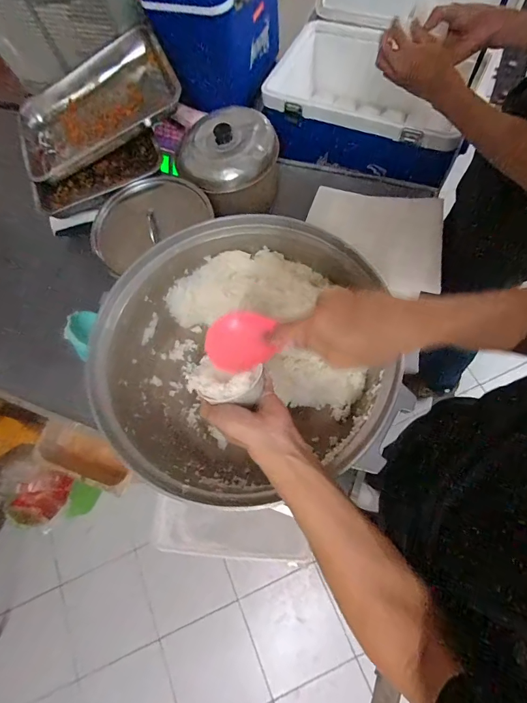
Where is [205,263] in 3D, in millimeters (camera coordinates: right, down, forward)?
(-110, -166, 688)

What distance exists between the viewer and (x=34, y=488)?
116.7 centimetres

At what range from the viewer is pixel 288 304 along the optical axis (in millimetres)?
674

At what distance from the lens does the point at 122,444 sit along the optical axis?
528mm

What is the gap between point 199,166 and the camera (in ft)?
2.55

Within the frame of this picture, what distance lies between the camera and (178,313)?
737mm

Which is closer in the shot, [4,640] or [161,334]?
[161,334]

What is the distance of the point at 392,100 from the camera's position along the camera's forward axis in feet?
3.30

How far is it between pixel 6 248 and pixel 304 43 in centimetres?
100.7

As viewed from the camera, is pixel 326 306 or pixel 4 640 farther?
pixel 4 640

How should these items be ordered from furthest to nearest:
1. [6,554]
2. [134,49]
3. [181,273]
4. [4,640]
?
1. [6,554]
2. [4,640]
3. [134,49]
4. [181,273]

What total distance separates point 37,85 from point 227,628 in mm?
1806

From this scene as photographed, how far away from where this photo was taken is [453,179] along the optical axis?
2.678 ft

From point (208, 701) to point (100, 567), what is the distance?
1.844 feet

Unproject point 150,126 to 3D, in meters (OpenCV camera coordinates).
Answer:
(-0.249, -0.494, 0.806)

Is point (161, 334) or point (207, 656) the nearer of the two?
point (161, 334)

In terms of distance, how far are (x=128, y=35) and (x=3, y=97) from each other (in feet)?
1.83

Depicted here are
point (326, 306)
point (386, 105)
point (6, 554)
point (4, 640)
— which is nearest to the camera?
point (326, 306)

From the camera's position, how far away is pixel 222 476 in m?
0.64

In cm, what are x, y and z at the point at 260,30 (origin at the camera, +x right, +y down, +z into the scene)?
(-0.7, -79.6, 90.9)

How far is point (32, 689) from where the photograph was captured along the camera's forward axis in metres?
1.21

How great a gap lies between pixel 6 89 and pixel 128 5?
543 mm

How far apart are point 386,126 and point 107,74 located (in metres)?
0.68
